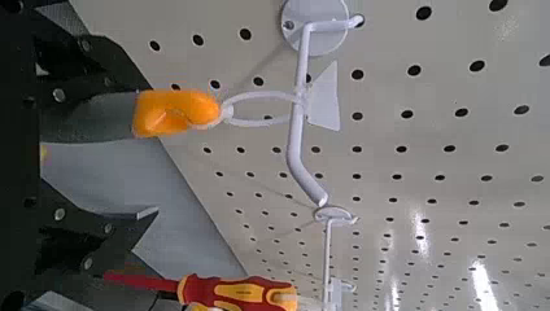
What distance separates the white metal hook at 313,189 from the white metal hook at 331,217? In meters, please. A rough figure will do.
Straight line: 0.19 meters.
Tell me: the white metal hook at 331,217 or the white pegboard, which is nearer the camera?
It looks like the white pegboard is nearer.
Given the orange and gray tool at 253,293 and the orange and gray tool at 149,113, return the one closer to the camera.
The orange and gray tool at 149,113 is closer to the camera.
